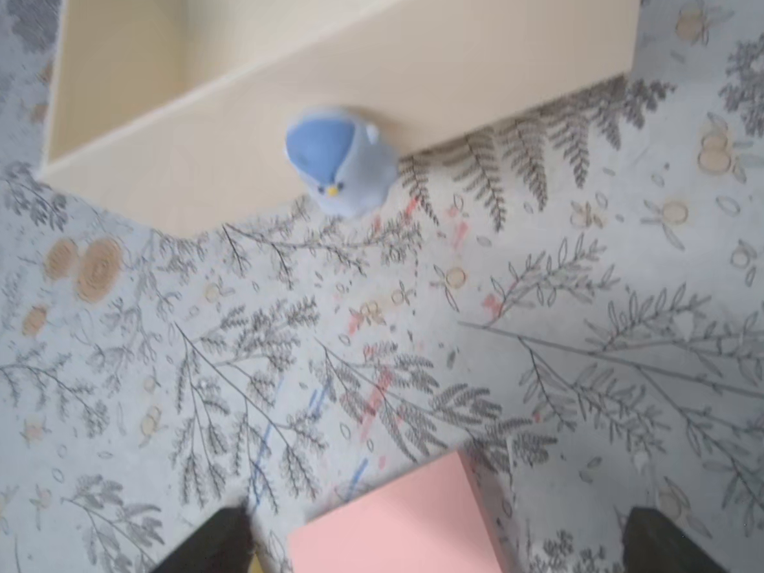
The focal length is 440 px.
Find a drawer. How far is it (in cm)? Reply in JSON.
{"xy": [431, 13], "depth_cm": 10.1}
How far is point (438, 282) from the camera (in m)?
0.191
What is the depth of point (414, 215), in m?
0.204
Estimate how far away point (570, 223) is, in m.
0.178
